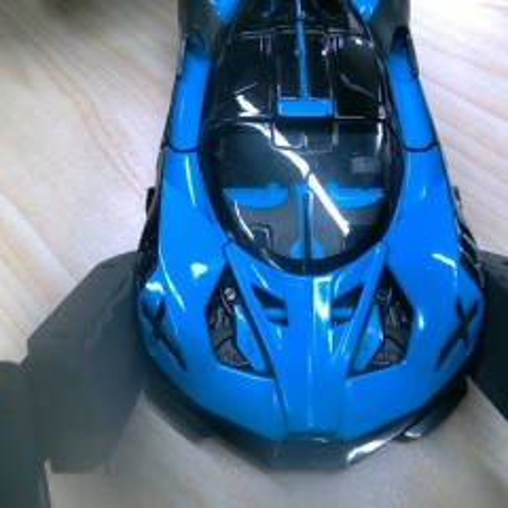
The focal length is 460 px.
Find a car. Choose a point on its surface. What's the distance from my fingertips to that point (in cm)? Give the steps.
Where the fingertips would meet: at (298, 280), depth ≈ 11.2 cm
Car: at (310, 278), depth ≈ 7.3 cm
Forward = object depth - fingertip depth = 7.3 - 11.2 = -3.9 cm
Right of the fingertips ≈ -0.1 cm
Down from the fingertips ≈ -0.3 cm
Total distance = √(forward² + right² + down²) = √((-3.9)² + (-0.1)² + (-0.3)²) = 3.9 cm
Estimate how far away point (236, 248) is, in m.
0.076
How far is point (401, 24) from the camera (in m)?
0.093
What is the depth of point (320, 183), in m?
0.077
